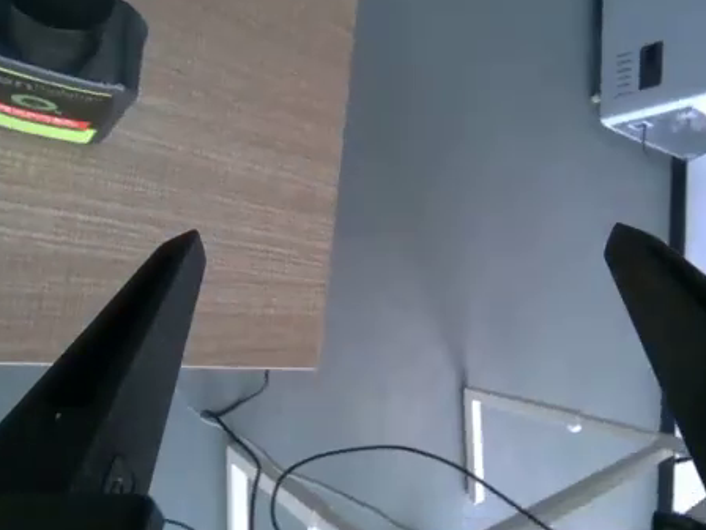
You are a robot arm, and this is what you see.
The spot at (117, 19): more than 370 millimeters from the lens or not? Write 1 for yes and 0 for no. 0
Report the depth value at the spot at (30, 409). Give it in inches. around 2.9 inches
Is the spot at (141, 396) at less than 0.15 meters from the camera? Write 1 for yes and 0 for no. 1
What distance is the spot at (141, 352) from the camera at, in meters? around 0.087 meters
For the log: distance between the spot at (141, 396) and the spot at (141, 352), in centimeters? around 0.8 centimeters
